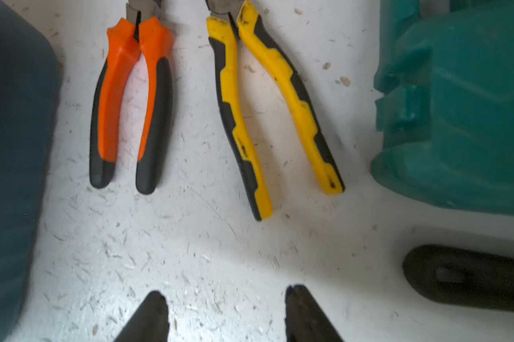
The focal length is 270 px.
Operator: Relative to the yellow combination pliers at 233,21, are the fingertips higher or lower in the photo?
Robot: lower
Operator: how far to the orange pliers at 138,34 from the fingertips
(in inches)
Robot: approximately 6.7 in
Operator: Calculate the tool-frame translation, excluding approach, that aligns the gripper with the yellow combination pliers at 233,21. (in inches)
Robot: 0.1 in to the right, 3.3 in up
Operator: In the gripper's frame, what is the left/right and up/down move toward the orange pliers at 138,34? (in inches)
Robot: 2.5 in to the left, 3.0 in up
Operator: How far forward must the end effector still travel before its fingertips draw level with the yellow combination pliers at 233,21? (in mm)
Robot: approximately 132 mm
